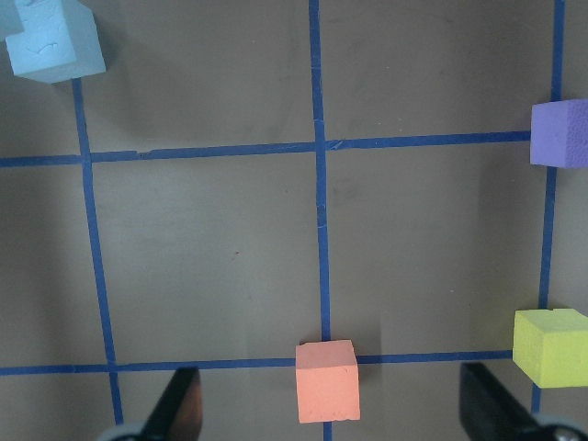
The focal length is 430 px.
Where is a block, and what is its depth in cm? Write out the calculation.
Location: (327, 374)
Edge pixels: (324, 342), (330, 421)
Size in the image = sqrt((330 - 324)^2 + (421 - 342)^2) = 79 px
Real size: about 7.8 cm
Depth = focal length * real size / size in the image = 430 * 7.8 / 79 = 42.5 cm
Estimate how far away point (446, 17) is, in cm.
41.4
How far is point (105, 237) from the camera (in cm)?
46.1
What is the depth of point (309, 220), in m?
0.45
